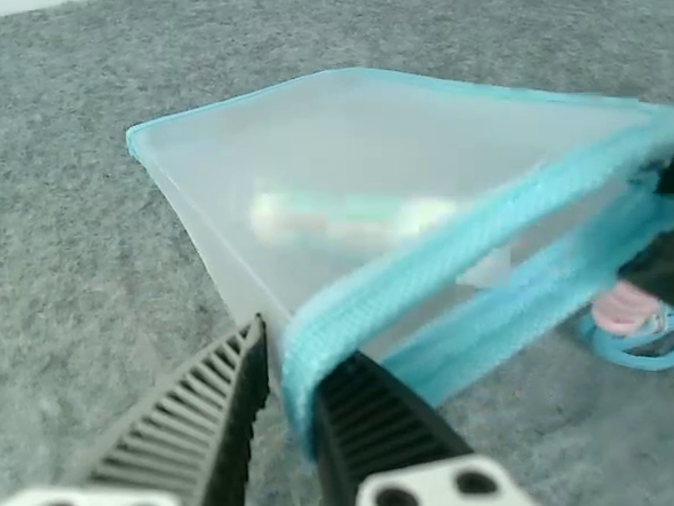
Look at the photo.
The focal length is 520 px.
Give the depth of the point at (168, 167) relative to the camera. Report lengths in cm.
24.1
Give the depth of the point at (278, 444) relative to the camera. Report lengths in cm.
19.2
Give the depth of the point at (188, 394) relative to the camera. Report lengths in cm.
9.5
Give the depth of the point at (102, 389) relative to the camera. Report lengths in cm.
20.1
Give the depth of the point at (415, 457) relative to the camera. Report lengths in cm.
8.1
